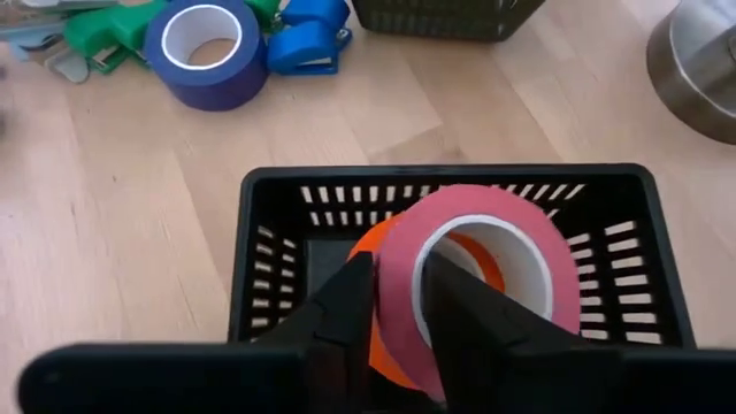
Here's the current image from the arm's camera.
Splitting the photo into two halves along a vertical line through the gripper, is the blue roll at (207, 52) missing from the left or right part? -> right
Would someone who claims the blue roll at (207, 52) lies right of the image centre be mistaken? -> yes
